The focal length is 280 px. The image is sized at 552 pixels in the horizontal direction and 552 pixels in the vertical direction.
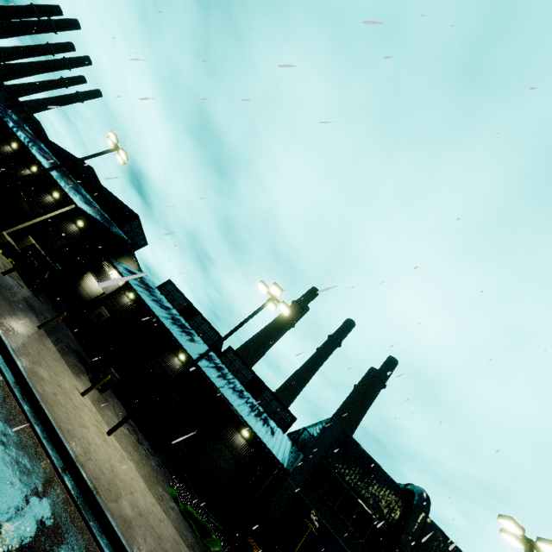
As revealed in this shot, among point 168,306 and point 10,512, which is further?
point 168,306

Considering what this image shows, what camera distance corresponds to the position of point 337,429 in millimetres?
19922

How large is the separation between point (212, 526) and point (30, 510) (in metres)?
16.0

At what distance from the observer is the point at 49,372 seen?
10.1 m

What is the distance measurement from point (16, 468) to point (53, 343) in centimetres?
1103

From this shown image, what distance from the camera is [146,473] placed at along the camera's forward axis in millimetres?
13016

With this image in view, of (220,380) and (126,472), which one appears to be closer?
(126,472)

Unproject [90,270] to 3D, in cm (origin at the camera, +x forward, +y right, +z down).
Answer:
(2652, -1786, -54)

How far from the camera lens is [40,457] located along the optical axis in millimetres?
6469

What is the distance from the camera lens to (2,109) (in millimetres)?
29344

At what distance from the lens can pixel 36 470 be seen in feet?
19.6

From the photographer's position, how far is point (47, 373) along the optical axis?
976 cm

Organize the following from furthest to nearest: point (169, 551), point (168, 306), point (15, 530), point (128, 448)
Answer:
point (168, 306), point (128, 448), point (169, 551), point (15, 530)

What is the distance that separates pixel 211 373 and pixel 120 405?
6.72m

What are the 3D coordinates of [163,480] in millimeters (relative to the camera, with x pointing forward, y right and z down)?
(15172, -6187, 11260)

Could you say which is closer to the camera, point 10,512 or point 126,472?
point 10,512

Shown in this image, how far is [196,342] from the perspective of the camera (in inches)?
1056

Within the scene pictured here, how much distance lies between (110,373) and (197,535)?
31.1ft

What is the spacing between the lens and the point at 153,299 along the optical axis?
27031 millimetres

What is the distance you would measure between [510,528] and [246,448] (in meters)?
18.6

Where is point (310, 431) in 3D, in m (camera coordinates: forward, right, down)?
(24.47, 3.02, 13.80)

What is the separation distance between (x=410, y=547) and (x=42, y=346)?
2243cm

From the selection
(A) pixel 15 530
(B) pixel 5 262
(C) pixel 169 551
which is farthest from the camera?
(B) pixel 5 262
